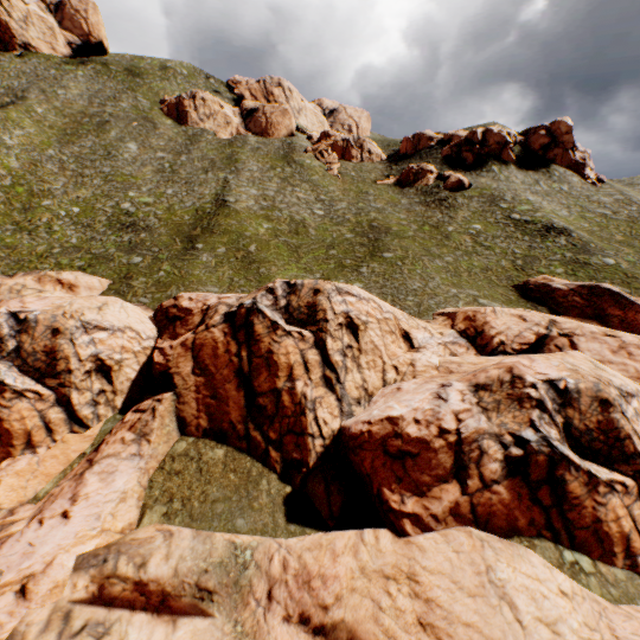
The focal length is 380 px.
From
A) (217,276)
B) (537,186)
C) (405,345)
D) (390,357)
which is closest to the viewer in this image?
(390,357)

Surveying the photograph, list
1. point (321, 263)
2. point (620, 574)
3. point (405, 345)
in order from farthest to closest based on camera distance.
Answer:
point (321, 263)
point (405, 345)
point (620, 574)

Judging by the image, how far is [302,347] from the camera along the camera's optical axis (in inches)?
911

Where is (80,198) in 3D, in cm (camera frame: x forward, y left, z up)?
(4954, 3075, 1552)

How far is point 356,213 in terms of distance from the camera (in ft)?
172

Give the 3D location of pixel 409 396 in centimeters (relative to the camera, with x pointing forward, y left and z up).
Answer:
(2065, -494, -422)

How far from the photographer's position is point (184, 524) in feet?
59.3

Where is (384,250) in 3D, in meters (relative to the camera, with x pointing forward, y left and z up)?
(43.08, -7.35, 7.78)

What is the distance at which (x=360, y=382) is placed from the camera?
23.4 m

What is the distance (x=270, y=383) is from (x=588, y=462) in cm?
1667

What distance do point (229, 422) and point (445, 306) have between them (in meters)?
21.7

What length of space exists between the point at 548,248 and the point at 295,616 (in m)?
44.3

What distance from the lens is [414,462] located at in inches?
710

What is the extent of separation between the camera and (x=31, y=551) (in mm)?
15362

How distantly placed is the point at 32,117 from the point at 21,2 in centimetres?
3577

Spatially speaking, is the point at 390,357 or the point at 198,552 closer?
the point at 198,552

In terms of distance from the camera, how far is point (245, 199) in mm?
51247

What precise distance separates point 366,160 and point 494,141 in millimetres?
21989

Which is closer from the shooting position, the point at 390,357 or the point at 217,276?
the point at 390,357

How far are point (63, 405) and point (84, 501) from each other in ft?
22.5

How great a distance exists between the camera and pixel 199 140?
66.3 m

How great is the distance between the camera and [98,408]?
2348 centimetres

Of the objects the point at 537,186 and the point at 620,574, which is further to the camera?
the point at 537,186
